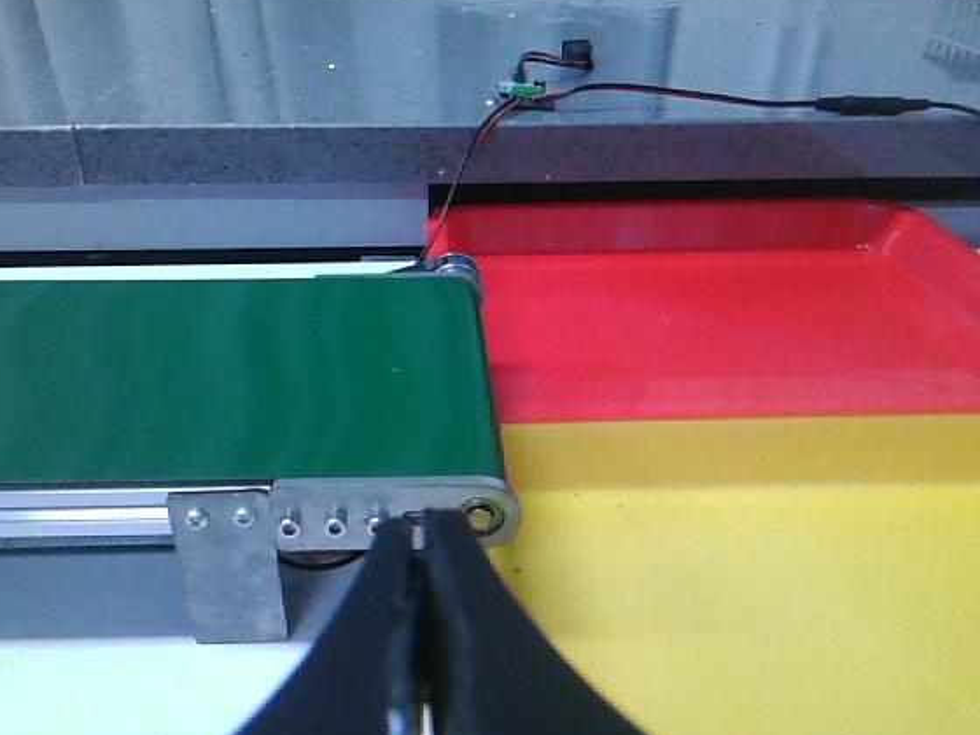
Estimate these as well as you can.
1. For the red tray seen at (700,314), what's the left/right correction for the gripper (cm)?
16.5 cm right
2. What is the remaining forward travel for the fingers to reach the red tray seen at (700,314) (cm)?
39.4 cm
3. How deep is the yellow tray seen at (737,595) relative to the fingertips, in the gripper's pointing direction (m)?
0.176 m
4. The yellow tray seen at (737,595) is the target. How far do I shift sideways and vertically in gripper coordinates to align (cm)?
11.7 cm right; 13.1 cm down
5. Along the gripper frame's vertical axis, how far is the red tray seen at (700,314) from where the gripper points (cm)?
9.1 cm down
